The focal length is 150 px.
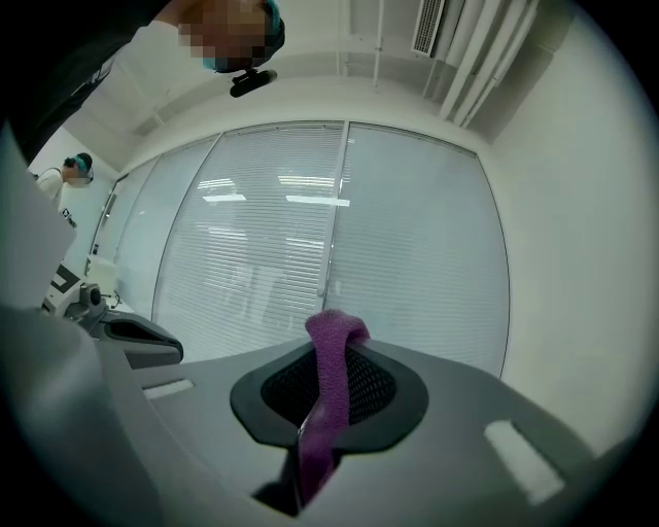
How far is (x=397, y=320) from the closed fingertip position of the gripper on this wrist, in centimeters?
59.9

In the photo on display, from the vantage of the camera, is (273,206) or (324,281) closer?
(324,281)

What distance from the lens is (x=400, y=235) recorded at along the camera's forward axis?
67.1 cm

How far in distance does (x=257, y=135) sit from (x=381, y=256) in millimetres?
1258

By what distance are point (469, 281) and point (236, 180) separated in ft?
4.64

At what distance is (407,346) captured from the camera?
0.55 metres

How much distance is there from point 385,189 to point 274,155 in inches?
28.60

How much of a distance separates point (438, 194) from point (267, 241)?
3.065 feet

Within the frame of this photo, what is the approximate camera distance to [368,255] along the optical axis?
2.180ft

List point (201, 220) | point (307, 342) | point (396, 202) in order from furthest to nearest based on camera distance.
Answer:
point (201, 220) > point (396, 202) > point (307, 342)

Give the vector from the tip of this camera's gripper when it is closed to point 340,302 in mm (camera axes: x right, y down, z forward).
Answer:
(60, 124, 525)

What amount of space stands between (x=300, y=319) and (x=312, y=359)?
1.962ft

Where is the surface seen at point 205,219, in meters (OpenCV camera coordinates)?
(-0.751, -0.245, 0.798)

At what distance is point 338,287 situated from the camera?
0.65 m

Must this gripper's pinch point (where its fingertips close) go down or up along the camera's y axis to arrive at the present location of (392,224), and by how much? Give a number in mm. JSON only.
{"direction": "up", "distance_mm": 215}

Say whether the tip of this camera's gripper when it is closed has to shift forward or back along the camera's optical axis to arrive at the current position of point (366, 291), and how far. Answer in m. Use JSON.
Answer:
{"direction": "forward", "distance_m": 0.523}

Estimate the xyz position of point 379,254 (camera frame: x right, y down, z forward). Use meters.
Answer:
(0.227, -0.021, 0.661)

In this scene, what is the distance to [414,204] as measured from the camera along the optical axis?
2.300ft

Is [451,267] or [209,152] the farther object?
[209,152]

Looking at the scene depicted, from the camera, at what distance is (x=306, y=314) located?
0.63m

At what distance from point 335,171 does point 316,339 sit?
2.925ft

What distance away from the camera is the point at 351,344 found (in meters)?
0.08

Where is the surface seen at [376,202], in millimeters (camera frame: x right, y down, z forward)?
(241, -283, 722)

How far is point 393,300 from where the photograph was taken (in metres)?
0.61

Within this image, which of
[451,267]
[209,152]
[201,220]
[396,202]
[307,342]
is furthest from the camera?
[209,152]

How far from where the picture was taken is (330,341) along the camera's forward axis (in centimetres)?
8.1

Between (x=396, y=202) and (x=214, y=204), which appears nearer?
(x=396, y=202)
